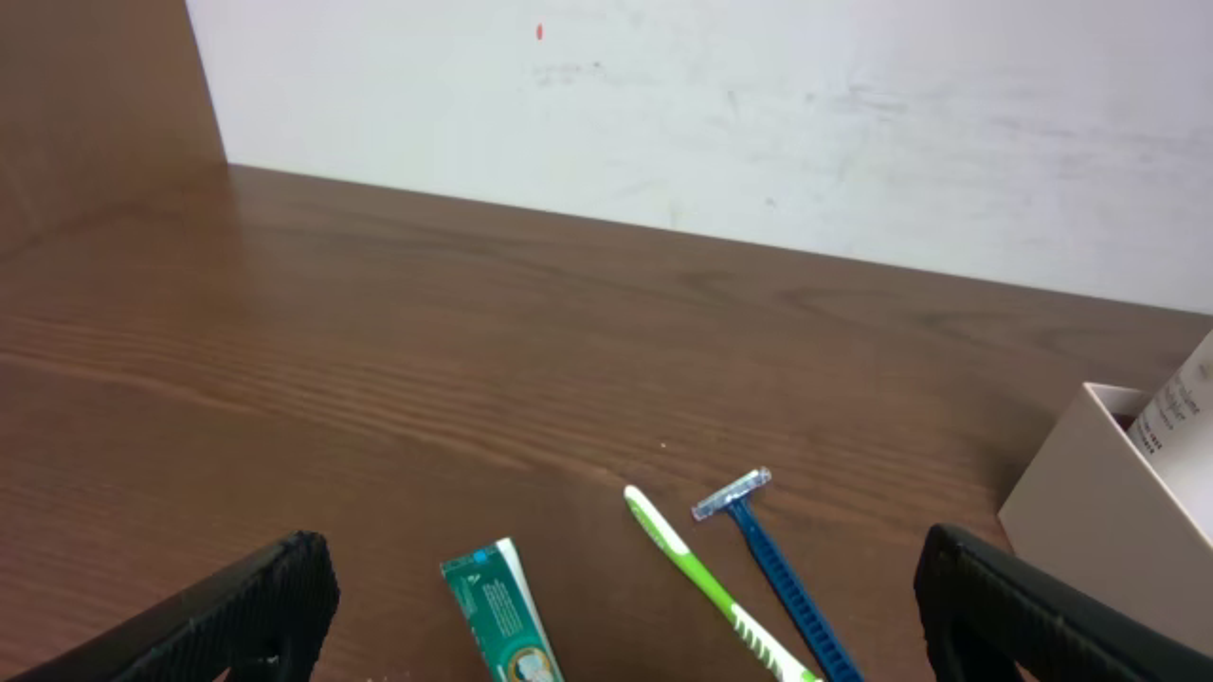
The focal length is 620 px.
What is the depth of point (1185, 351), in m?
0.500
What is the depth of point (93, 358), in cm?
38.1
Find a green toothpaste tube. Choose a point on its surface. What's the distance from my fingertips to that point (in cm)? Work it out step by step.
Where the fingertips would meet: at (605, 560), depth ~ 9.5 cm
Green toothpaste tube: at (486, 578), depth ~ 26.4 cm
Ahead = object depth - fingertip depth = 26.4 - 9.5 = 16.9 cm
Right of the fingertips ~ -5.3 cm
Down from the fingertips ~ 6.8 cm
Straight-line distance = sqrt(ahead**2 + right**2 + down**2) = sqrt(16.9**2 + (-5.3)**2 + 6.8**2) = 19.0 cm
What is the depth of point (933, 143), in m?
0.524
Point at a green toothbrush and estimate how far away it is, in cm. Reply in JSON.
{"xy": [772, 654], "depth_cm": 24.5}
